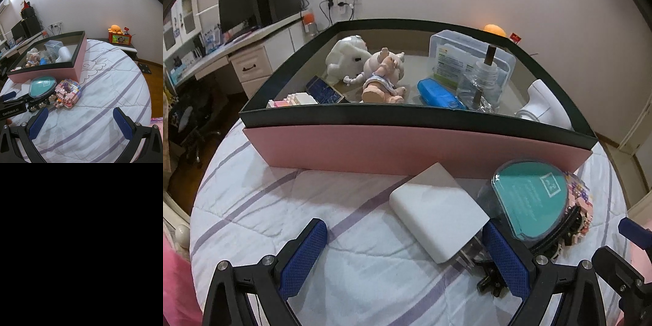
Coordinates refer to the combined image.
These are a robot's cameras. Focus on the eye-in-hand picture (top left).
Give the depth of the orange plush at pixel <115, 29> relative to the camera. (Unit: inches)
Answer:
approximately 31.1 inches
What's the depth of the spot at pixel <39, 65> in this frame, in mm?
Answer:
approximately 149 millimeters
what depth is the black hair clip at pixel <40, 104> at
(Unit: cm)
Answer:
approximately 13.6 centimeters
